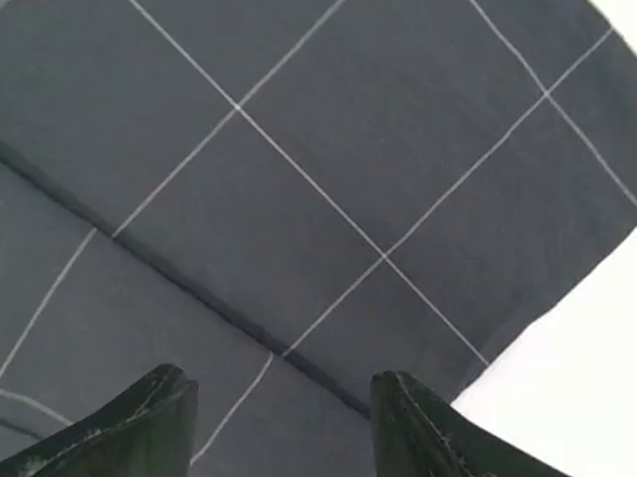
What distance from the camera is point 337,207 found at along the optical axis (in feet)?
0.925

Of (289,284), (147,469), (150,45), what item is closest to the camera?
(147,469)

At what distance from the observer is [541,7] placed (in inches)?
11.15

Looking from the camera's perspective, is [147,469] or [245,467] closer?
[147,469]

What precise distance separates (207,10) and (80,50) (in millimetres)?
52

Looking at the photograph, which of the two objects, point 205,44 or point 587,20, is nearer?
point 205,44

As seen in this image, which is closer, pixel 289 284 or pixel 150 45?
pixel 150 45

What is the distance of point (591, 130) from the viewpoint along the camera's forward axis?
29.4 cm

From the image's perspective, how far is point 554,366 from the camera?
30.9 cm

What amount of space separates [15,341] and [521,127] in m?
0.233

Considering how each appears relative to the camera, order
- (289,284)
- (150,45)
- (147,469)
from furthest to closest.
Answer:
(289,284), (150,45), (147,469)

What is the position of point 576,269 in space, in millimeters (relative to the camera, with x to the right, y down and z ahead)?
(118, 15, 304)

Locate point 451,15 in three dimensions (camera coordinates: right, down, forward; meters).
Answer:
(0.054, -0.090, 0.278)

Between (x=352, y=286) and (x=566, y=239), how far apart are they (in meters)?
0.100

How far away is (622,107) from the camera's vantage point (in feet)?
0.969

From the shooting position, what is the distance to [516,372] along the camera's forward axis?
30.7 cm

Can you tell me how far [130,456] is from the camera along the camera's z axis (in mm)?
88

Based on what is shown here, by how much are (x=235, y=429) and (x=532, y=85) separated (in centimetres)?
19.8

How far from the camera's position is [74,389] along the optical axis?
274 mm

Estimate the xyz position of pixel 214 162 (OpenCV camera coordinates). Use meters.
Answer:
(-0.043, -0.031, 0.271)

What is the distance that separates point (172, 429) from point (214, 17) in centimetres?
18.7

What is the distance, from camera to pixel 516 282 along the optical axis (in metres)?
0.300

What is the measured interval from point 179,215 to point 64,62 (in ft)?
0.241
